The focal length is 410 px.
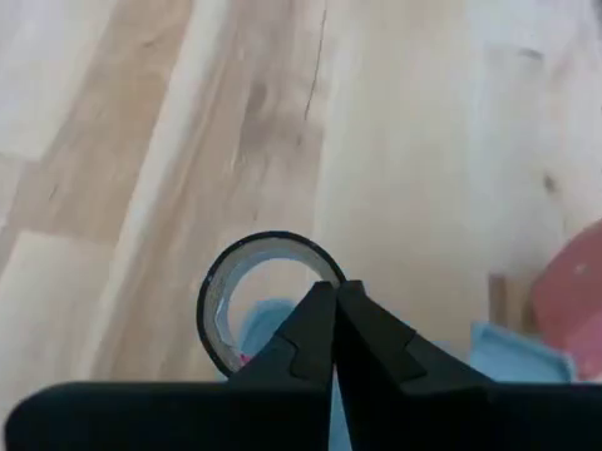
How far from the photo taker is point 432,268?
0.197m

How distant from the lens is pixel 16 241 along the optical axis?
0.176 metres

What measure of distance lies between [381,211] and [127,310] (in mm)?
127

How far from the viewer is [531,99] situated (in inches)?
9.71

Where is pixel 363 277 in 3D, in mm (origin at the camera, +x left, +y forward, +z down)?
(-29, 191, 24)

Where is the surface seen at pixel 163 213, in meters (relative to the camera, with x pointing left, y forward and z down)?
(0.065, 0.190, -0.006)

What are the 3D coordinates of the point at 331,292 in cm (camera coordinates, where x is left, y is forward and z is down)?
(-0.7, 9.7, 1.6)

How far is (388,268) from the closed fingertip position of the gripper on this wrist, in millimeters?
91

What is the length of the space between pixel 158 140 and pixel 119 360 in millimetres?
106

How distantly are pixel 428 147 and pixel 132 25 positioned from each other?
0.590 feet

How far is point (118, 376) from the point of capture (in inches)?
6.37

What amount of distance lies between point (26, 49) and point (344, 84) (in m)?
0.173

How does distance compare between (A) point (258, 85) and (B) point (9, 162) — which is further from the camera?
(A) point (258, 85)

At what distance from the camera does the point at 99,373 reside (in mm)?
161

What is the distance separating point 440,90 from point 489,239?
0.306ft

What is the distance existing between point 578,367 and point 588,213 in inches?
3.83

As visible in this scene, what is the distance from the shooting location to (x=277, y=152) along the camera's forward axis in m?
0.210

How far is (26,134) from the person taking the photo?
0.195m

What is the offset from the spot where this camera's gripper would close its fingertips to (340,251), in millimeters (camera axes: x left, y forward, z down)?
(-11, 85, -7)

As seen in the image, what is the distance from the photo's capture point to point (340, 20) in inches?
9.84

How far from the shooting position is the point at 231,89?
0.723 feet

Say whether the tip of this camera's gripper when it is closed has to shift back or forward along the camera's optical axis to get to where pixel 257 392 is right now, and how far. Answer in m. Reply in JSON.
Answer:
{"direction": "back", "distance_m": 0.075}

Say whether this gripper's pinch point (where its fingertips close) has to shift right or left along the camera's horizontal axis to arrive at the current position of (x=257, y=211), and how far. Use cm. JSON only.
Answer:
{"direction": "left", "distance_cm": 2.9}

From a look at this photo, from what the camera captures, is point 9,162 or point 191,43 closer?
point 9,162
